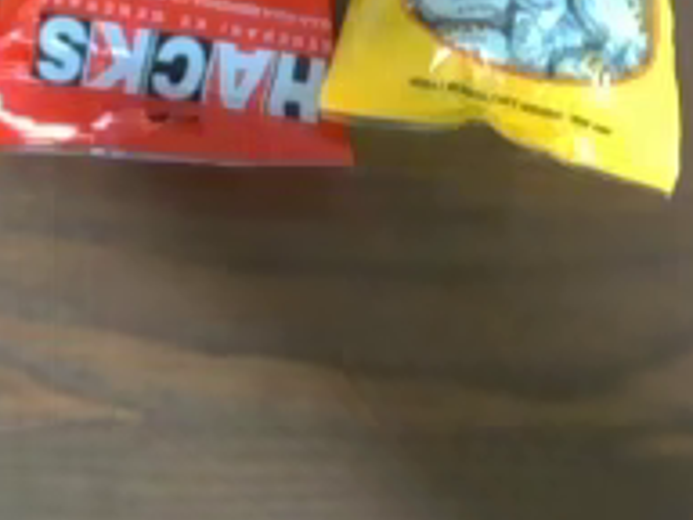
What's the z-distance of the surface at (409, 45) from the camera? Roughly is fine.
Around 0.35 m.
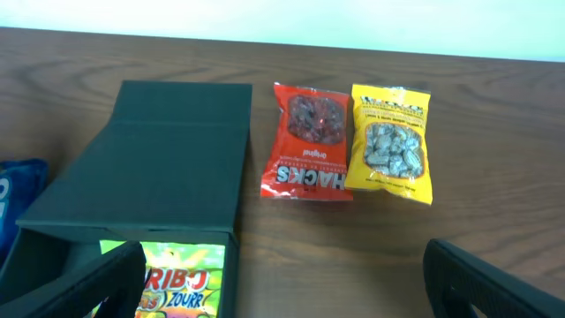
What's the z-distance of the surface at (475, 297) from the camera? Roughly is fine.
Around 0.07 m.
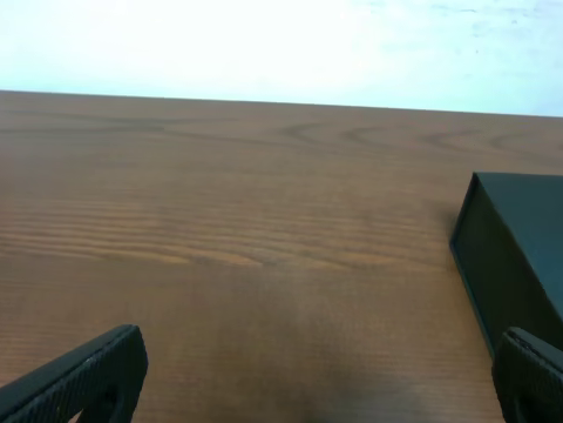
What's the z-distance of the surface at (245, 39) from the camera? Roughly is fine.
Around 0.58 m.
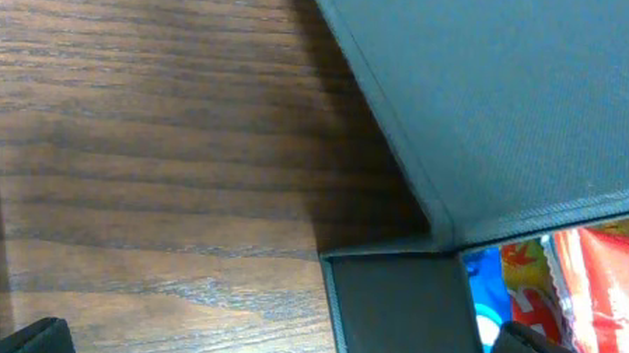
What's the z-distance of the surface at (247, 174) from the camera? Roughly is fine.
Around 0.17 m.
